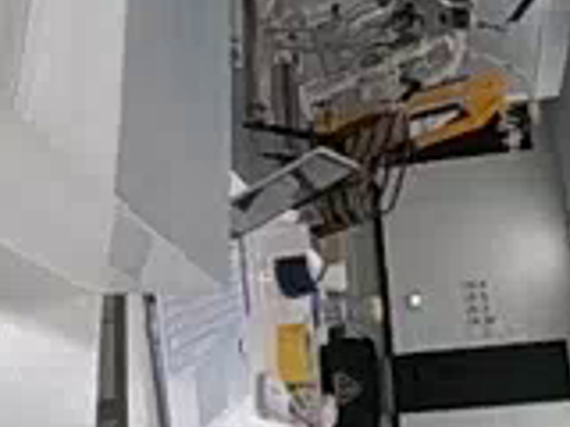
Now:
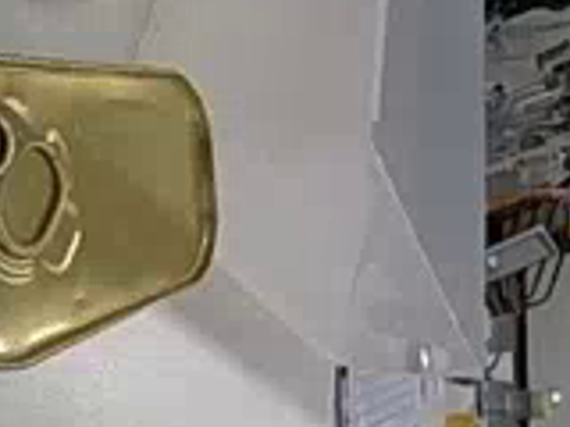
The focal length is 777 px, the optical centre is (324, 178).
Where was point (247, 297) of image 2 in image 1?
out of view
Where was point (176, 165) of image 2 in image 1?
out of view
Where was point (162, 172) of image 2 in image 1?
out of view
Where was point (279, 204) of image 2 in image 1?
out of view
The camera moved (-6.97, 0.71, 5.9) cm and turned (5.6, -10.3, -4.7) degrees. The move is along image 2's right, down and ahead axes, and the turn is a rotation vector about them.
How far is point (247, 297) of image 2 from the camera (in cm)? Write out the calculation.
In image 1: out of view, so can't triangulate
Depth: about 35.8 cm
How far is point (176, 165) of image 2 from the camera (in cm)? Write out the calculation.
In image 1: out of view, so can't triangulate
Depth: about 19.7 cm
